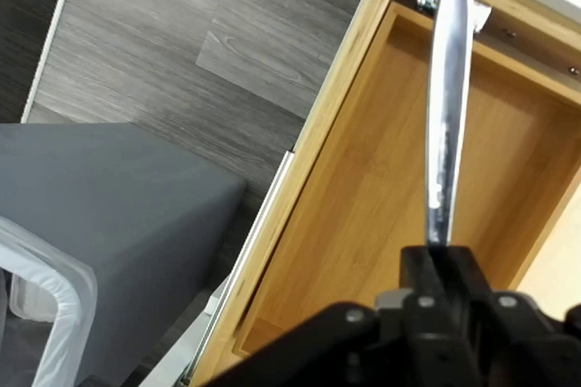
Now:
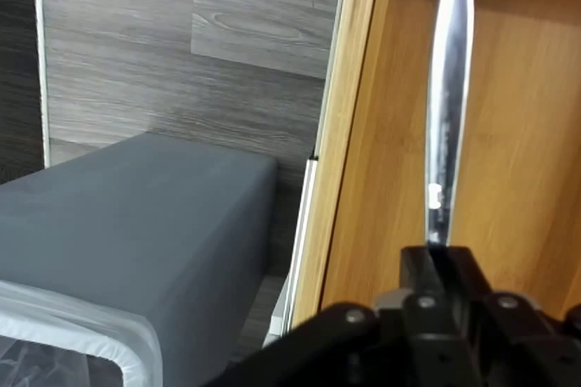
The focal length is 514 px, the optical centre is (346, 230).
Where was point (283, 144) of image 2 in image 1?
[256, 169]
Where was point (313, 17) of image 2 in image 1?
[315, 66]
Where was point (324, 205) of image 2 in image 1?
[292, 185]
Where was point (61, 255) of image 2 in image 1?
[27, 197]
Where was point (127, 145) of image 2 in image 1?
[109, 127]
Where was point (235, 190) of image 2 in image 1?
[201, 194]
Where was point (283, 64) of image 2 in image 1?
[277, 98]
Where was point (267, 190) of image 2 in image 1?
[229, 205]
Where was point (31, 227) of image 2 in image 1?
[3, 166]
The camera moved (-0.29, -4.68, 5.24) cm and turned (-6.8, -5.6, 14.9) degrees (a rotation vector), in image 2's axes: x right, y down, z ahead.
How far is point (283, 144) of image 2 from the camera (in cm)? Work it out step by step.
Same point in image 1: (256, 169)
Lens distortion: small
Corrected for the turn = (256, 169) rotated by (6.8, 5.6, -14.9) degrees = (285, 127)
Disparity in y = 127 - 144 = -17 px
Pixels from centre = 127 - 230 = -103 px
Depth = (focal length * move down - pixels from centre * move ahead) / disparity = (514 * (-4.68) - (-103) * 5.24) / (-17) = (-2405.52 - (-539.72)) / (-17) = -1865.8 / (-17) = 109.8 cm
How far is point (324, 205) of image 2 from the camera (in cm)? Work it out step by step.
Same point in image 1: (292, 185)
Lens distortion: small
Corrected for the turn = (292, 185) rotated by (6.8, 5.6, -14.9) degrees = (324, 133)
Disparity in y = 133 - 205 = -72 px
Pixels from centre = 133 - 230 = -97 px
Depth = (focal length * move down - pixels from centre * move ahead) / disparity = (514 * (-4.68) - (-97) * 5.24) / (-72) = (-2405.52 - (-508.28)) / (-72) = -1897.24 / (-72) = 26.4 cm
